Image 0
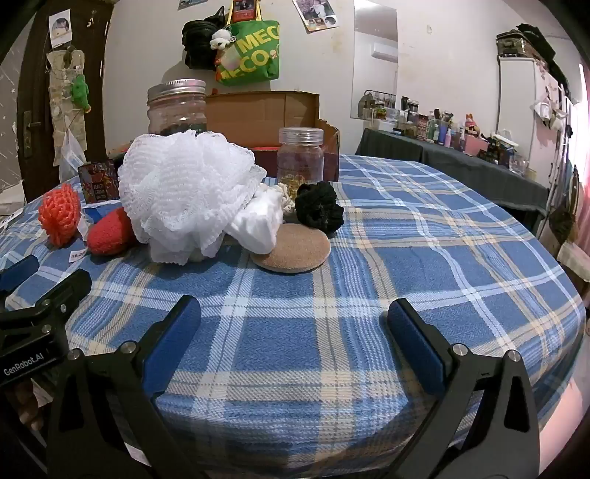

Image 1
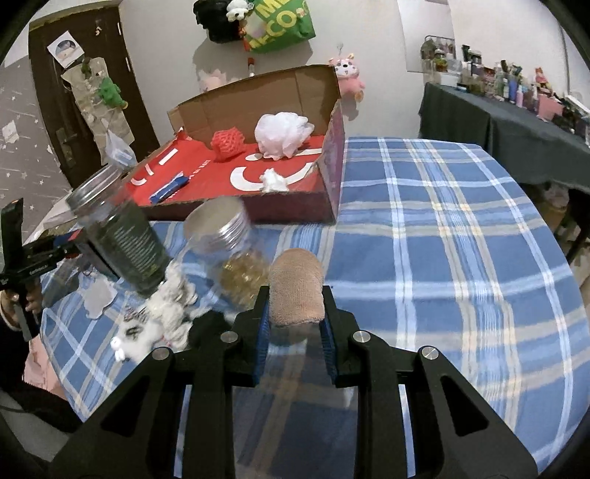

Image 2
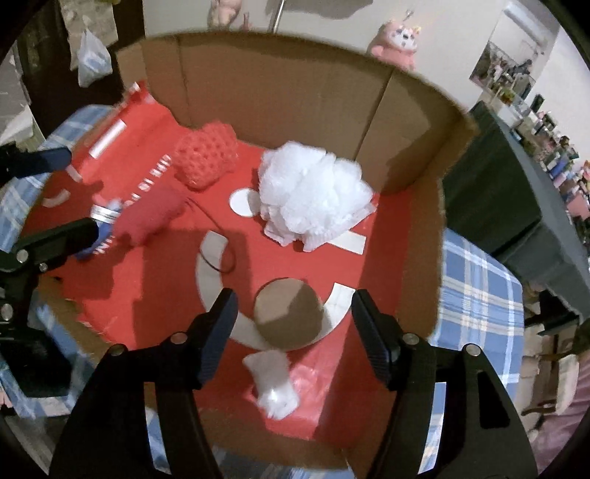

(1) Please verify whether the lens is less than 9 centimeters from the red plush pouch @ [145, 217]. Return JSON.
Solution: {"answer": false}
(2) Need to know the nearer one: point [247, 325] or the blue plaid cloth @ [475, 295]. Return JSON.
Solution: {"answer": "point [247, 325]"}
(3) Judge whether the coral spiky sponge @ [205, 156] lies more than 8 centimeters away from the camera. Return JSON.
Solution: {"answer": true}
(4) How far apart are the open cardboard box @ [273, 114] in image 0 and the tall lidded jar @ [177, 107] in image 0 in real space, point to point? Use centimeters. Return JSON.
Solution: {"answer_cm": 37.5}
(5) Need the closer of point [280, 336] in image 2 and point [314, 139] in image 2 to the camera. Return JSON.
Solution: {"answer": "point [280, 336] in image 2"}
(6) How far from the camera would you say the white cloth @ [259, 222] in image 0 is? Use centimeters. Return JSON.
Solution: {"answer_cm": 12.8}
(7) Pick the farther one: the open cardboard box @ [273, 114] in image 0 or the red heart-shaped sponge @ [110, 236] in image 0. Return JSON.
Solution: {"answer": "open cardboard box"}
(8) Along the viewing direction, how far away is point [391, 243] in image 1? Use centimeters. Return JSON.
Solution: {"answer_cm": 18.4}
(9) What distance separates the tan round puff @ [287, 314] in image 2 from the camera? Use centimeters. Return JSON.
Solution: {"answer_cm": 16.8}
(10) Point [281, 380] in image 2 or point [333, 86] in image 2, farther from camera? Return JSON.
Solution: {"answer": "point [333, 86] in image 2"}
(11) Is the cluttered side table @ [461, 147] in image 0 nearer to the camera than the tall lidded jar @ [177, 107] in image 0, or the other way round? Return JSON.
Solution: {"answer": "tall lidded jar"}
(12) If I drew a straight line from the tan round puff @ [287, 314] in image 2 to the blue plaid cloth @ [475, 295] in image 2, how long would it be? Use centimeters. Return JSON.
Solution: {"answer_cm": 23.2}
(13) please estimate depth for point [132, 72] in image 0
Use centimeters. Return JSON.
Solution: {"answer_cm": 95.7}
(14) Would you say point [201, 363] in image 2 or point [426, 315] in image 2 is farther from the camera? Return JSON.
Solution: {"answer": "point [426, 315] in image 2"}
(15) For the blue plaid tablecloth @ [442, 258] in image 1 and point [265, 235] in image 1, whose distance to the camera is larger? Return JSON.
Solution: {"answer": "point [265, 235] in image 1"}
